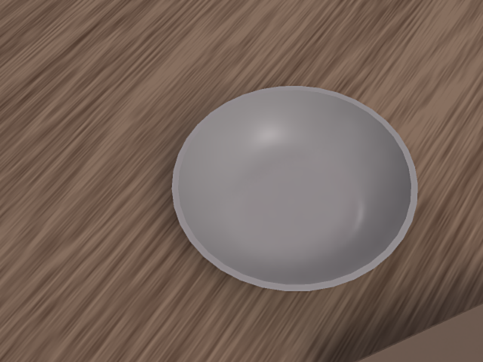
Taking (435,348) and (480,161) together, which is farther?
(480,161)

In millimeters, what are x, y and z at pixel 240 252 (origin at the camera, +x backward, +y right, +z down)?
(-306, -1, 34)

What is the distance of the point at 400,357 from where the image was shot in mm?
253

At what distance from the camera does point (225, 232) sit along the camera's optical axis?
313 mm

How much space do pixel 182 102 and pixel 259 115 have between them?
0.055 m

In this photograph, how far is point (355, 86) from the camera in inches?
14.58

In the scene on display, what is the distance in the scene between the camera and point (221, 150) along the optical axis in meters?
0.332

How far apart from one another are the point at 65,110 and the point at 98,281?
0.113m

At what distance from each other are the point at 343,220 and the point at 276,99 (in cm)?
7.3

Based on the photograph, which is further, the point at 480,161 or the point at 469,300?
the point at 480,161

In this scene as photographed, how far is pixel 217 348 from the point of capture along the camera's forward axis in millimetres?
289

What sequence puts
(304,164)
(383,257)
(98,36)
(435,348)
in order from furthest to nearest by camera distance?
(98,36), (304,164), (383,257), (435,348)

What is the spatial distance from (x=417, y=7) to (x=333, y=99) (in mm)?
118

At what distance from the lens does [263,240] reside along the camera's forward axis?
12.35 inches

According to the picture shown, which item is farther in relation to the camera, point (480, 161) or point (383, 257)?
point (480, 161)

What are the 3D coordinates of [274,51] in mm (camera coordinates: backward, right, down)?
(-389, 20, -79)

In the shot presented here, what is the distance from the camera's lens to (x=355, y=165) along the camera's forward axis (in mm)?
330

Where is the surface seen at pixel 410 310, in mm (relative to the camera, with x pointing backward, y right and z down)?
(-295, 78, 60)

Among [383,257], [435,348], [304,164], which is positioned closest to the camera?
[435,348]

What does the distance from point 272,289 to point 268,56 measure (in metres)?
0.152

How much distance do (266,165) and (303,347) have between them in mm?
98

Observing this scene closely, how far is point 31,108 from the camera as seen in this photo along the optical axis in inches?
14.68

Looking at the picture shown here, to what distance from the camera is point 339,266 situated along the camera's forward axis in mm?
295
